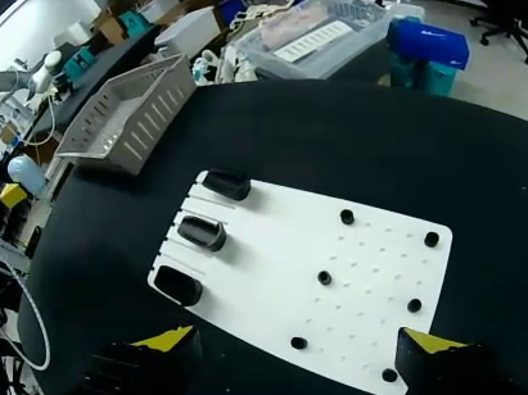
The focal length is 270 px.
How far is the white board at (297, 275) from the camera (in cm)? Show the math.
True size ≈ 15.7 cm
Edges: (272, 353), (324, 196)
Size in pixels = √((324 - 272)² + (353 - 196)²) = 165 px
Depth = focal length × true size / size in pixels = 270 × 15.7 / 165 = 25.7 cm
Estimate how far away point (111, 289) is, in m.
0.310
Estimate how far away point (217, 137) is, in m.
0.362
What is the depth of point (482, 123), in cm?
26.3
